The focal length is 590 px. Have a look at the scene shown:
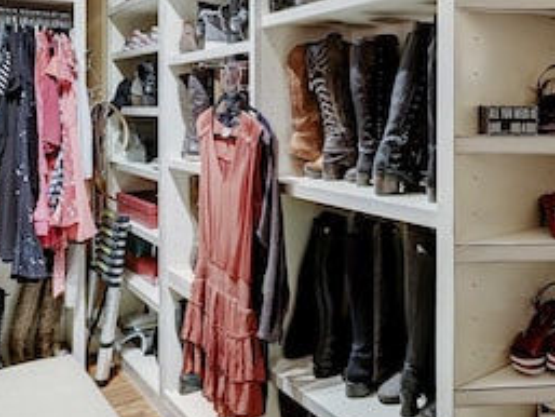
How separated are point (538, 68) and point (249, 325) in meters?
1.08

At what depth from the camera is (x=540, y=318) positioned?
50.3 inches

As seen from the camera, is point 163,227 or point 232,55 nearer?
point 232,55

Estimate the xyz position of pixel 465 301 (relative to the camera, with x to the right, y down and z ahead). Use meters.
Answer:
(0.39, 0.19, 1.20)

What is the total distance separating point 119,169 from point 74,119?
552 millimetres

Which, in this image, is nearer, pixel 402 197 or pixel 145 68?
pixel 402 197

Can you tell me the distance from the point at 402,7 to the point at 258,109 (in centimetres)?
53

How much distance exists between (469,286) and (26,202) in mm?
2099

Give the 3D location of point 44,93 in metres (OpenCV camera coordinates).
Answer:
(-0.98, -0.51, 2.75)

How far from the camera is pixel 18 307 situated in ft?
10.6

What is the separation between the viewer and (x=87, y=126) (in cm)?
283

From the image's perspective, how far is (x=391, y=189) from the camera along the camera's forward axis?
1.41m

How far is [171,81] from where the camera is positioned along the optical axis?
264 cm

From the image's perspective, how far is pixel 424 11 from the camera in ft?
4.99

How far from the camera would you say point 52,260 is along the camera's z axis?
9.63ft

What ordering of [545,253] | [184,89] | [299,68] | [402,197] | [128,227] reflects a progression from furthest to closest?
[128,227] → [184,89] → [299,68] → [402,197] → [545,253]

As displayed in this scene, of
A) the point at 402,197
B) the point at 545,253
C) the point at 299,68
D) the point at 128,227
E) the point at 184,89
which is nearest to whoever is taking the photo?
the point at 545,253

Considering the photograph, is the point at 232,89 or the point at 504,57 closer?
the point at 504,57

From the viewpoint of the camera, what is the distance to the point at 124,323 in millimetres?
3476

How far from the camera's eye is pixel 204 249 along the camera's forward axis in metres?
2.07

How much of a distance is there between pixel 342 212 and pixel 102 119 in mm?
1842

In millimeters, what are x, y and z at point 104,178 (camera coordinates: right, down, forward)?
(-858, -177, 3268)

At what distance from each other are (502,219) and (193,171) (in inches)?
55.7
